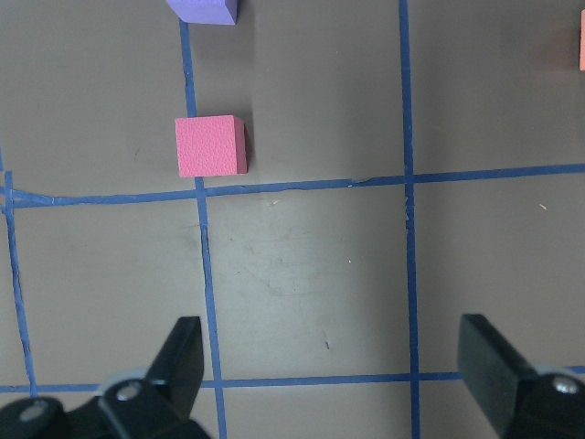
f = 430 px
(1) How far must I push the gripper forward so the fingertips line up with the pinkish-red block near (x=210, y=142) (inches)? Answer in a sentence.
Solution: In the pointing direction, the distance still to close between the jaws and the pinkish-red block near (x=210, y=142) is 11.3 inches.
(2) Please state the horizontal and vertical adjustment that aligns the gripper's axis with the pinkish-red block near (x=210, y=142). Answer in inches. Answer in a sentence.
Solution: In gripper coordinates, pointing the fingers straight at the pinkish-red block near (x=210, y=142) calls for a shift of 4.3 inches to the left and 2.3 inches up.
